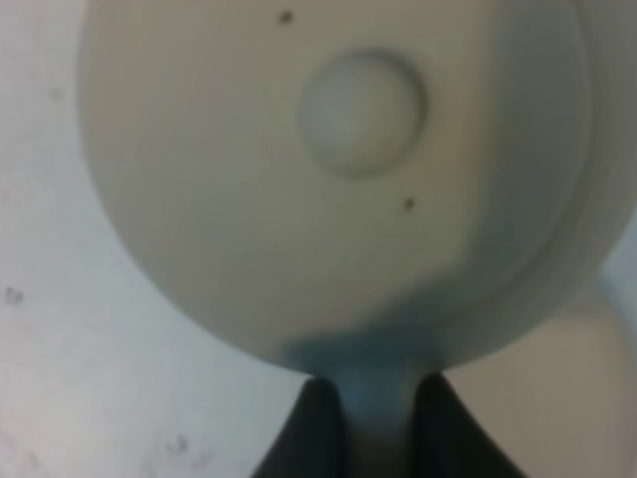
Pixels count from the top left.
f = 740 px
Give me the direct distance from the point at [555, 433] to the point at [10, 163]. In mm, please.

194 mm

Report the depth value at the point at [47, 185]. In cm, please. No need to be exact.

24 cm

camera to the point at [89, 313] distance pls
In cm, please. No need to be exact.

24 cm

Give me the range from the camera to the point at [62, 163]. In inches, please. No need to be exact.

9 in

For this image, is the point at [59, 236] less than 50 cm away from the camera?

yes

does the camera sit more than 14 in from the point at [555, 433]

no

